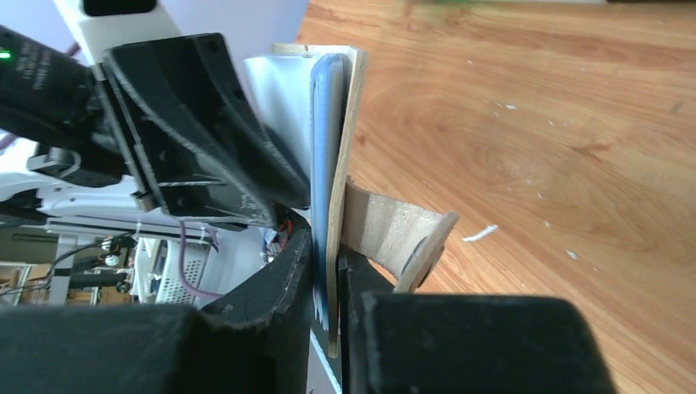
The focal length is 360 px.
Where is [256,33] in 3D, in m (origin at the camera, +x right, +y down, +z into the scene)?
(-0.180, -0.322, 0.704)

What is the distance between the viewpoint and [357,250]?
0.12 m

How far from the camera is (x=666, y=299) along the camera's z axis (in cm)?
19.9

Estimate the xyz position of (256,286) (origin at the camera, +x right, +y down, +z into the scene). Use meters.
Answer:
(-0.022, 0.022, 0.087)

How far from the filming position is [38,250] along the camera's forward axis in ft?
11.43

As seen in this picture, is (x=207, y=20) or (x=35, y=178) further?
(x=207, y=20)

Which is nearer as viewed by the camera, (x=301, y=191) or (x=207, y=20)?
(x=301, y=191)

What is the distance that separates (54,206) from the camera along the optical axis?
0.46 meters

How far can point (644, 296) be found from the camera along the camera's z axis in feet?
0.68

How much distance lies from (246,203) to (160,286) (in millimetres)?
806

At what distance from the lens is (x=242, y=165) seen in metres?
0.21

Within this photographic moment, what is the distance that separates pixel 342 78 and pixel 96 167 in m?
0.28

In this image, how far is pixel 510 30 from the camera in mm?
307

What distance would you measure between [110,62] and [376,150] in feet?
0.97

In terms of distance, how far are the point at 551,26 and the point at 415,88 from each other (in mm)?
143

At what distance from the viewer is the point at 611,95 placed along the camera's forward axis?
237 millimetres

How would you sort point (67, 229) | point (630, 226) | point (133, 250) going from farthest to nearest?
point (133, 250) > point (67, 229) > point (630, 226)

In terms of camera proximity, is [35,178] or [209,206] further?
[35,178]

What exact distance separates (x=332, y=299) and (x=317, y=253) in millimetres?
15

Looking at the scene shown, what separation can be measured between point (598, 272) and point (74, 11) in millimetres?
336

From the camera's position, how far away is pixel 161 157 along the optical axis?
206 millimetres

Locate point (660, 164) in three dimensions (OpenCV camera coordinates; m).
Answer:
(0.181, -0.019, 0.211)

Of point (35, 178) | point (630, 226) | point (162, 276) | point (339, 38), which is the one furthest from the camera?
point (162, 276)
